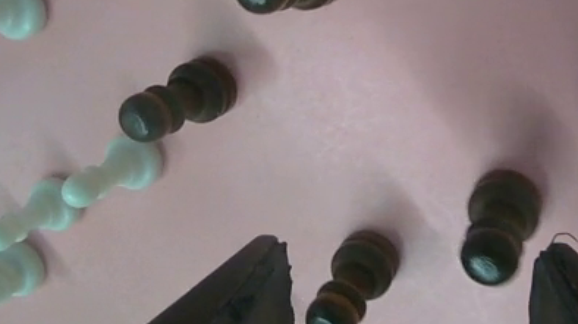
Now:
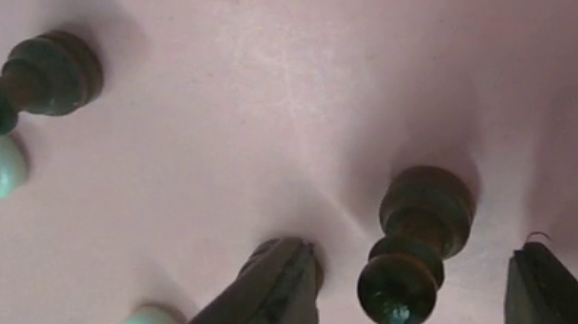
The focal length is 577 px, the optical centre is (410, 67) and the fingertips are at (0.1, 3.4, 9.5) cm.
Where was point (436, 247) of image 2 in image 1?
[519, 228]
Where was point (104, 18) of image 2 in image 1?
[245, 49]
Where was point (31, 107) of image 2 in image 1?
[189, 114]
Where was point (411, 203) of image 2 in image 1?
[496, 196]
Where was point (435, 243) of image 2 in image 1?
[517, 225]
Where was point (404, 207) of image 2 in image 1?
[491, 199]
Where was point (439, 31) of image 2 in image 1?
[510, 66]
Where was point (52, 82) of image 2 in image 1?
[205, 96]
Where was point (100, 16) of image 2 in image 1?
[242, 48]
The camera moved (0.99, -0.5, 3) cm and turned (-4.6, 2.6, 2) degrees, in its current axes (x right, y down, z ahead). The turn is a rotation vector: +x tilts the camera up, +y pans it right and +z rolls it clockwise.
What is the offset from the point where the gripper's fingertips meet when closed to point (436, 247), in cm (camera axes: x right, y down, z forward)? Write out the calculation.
Match in image 1: (519, 228)
Lens distortion: small
Corrected for the turn = (519, 228) rotated by (4.6, -2.6, -2) degrees = (495, 175)
Parallax in y = 175 - 247 = -72 px
Pixels from centre = 175 - 67 = 108 px
Depth = (focal length * move down - pixels from centre * move ahead) / parallax = (577 * (-0.5) - 108 * 3) / (-72) = (-288.5 - 324) / (-72) = -612.5 / (-72) = 8.5 cm
Right of the camera = (x - centre x) * depth / focal length = (436 - 410) * 8.5 / 577 = 0.4 cm
Down from the camera = (y - centre y) * depth / focal length = (247 - 67) * 8.5 / 577 = 2.7 cm
From the fingertips = (right, down, depth) - fingertips = (0.4, 2.7, 8.5) - (0.1, 3.4, 9.5) = (0.3, -0.7, -1.0) cm
Between the fingers? maybe
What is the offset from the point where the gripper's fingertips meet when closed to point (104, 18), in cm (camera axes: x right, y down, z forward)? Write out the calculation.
Match in image 1: (245, 49)
Lens distortion: small
Corrected for the turn = (245, 49) rotated by (4.6, -2.6, -2) degrees = (214, 8)
Parallax in x = 214 - 104 = 110 px
Pixels from centre = 214 - 410 = -196 px
Depth = (focal length * move right - pixels from centre * move ahead) / parallax = (577 * 0.99 - (-196) * 3) / 110 = (571.23 - (-588)) / 110 = 1159.23 / 110 = 10.5 cm
Right of the camera = (x - centre x) * depth / focal length = (104 - 410) * 10.5 / 577 = -5.6 cm
Down from the camera = (y - centre y) * depth / focal length = (18 - 67) * 10.5 / 577 = -0.9 cm
From the fingertips = (right, down, depth) - fingertips = (-5.6, -0.9, 10.5) - (0.1, 3.4, 9.5) = (-5.7, -4.3, 1.0) cm
Between the fingers? no
